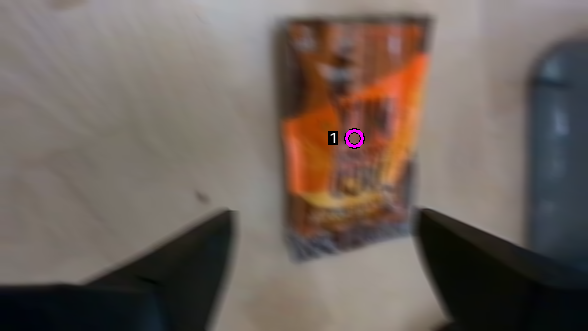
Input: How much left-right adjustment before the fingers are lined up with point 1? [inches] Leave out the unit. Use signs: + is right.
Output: +0.7
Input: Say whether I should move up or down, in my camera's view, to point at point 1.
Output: up
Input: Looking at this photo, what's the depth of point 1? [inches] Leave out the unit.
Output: 5.8
